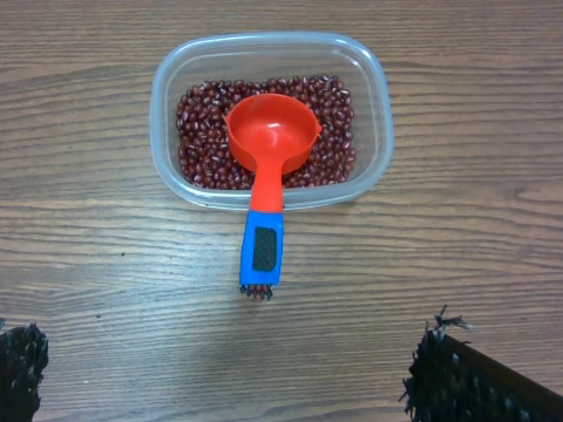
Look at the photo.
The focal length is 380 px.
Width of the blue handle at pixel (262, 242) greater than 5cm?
no
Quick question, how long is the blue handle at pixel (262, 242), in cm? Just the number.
4.3
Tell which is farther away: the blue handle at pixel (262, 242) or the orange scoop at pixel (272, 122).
orange scoop
